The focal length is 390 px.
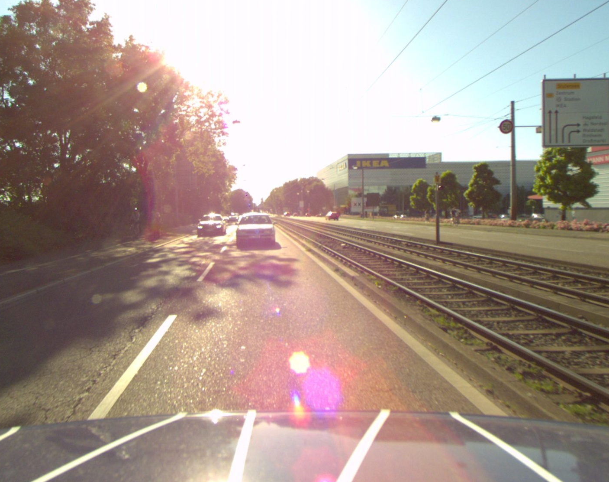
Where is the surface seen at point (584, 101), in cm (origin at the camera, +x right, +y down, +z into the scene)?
(1398, -718, 2183)

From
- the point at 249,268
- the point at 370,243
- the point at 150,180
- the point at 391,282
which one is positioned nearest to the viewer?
the point at 391,282

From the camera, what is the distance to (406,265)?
40.3 ft

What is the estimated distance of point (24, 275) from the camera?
987cm

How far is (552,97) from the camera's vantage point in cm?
2163

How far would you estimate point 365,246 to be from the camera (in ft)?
62.3

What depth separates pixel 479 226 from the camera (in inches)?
1471

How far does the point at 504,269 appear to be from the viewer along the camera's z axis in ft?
41.6

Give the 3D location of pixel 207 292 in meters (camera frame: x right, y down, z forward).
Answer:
(-2.05, 1.05, 7.97)

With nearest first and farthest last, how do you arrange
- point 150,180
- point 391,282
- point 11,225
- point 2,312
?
point 2,312 < point 391,282 < point 11,225 < point 150,180

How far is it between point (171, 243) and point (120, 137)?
19.7ft

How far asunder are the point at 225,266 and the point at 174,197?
46.7 m

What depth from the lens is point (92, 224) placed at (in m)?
19.7

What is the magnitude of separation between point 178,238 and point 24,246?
10596 millimetres

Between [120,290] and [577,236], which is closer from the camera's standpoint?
[120,290]

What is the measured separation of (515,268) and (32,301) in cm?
1253

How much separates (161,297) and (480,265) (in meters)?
10.1

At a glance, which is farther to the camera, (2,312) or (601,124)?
(601,124)

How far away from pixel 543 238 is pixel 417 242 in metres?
8.52

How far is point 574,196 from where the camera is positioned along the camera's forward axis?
1272 inches

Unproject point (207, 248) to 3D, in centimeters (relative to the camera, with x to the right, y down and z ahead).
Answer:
(-447, 33, 1720)

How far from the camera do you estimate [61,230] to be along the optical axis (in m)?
17.7

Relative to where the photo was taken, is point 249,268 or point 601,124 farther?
point 601,124
